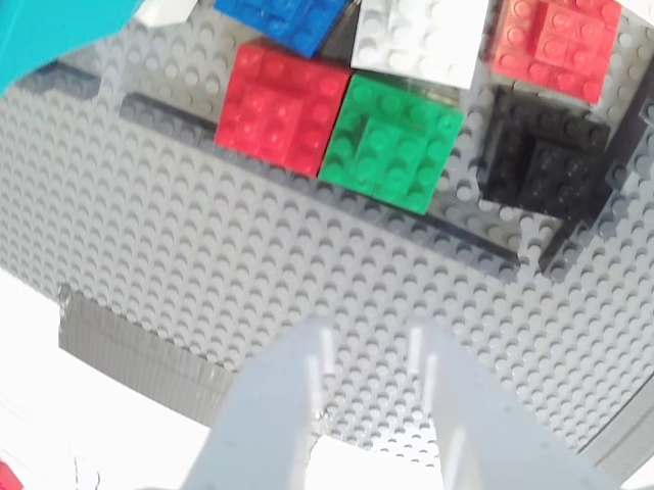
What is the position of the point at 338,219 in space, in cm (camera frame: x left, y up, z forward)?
(0.7, 0.1, 18.8)

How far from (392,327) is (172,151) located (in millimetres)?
103

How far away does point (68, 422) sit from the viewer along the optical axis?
0.288 m

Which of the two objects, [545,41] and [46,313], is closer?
[545,41]

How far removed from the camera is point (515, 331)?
0.655ft

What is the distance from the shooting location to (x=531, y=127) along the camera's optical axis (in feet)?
0.472

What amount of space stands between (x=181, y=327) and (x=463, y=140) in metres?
0.136

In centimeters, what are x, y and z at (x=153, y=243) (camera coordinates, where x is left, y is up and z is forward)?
(7.9, -0.8, 20.3)

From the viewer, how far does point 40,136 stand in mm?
188

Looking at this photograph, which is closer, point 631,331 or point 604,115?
point 604,115

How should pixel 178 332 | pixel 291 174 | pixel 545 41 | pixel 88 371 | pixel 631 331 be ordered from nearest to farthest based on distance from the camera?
pixel 545 41
pixel 291 174
pixel 631 331
pixel 178 332
pixel 88 371

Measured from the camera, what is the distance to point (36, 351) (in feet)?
0.842

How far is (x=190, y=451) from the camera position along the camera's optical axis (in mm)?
269

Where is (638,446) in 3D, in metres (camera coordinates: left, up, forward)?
(-0.141, -0.112, 0.223)

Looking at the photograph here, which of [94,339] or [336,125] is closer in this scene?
[336,125]

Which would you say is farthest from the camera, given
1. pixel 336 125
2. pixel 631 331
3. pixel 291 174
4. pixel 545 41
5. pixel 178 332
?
pixel 178 332

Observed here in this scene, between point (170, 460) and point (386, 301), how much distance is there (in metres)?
0.180

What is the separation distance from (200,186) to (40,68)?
0.260 feet

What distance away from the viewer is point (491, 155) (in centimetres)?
15.3

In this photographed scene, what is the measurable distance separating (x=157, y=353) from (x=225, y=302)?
0.052 metres

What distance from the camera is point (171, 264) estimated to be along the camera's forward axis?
207mm

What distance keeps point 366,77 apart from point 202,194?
76 mm

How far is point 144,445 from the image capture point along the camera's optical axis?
27.8 centimetres
